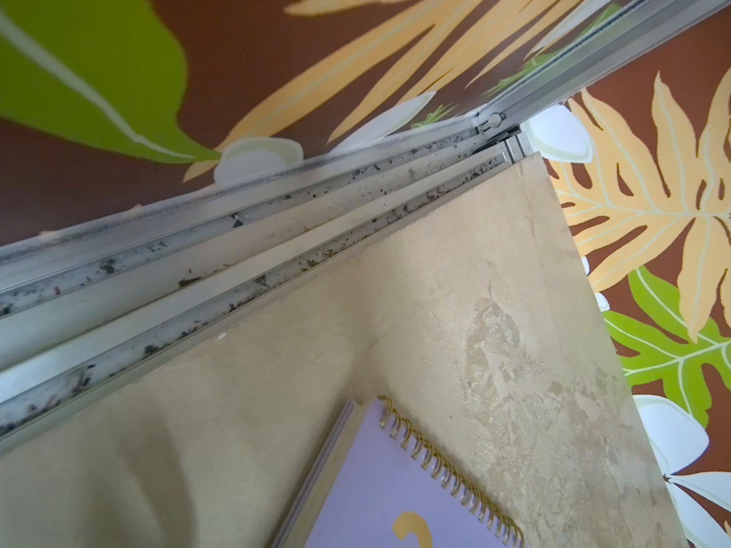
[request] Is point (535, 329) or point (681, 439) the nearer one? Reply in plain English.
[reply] The nearer one is point (535, 329).
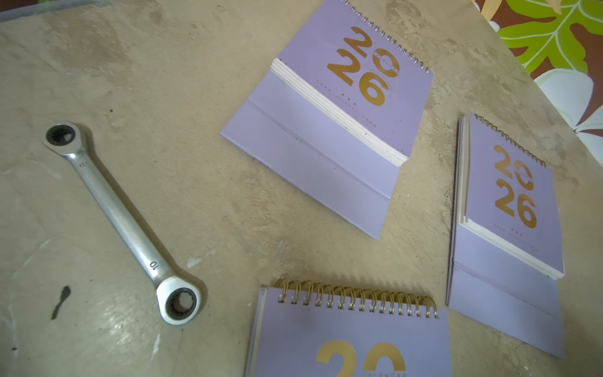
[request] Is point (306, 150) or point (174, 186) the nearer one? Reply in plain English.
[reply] The nearer one is point (174, 186).
